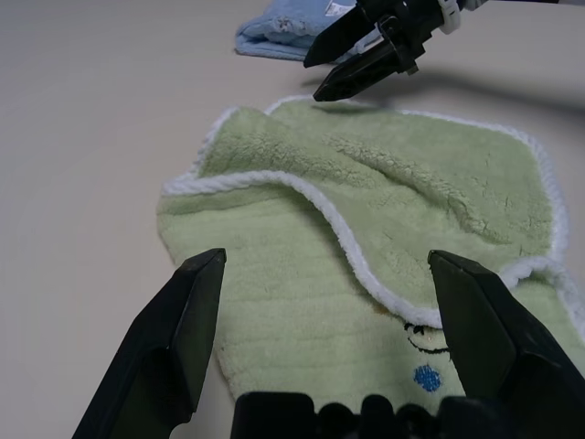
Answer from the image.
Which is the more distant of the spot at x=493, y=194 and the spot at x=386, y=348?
the spot at x=493, y=194

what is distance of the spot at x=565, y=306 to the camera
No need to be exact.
159 mm

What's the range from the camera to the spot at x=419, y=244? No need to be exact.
184 mm

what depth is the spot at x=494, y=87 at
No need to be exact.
297 mm

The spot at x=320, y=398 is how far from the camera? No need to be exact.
135 mm

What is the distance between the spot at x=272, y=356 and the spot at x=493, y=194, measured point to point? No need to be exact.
157 mm

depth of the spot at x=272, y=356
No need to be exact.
145 mm

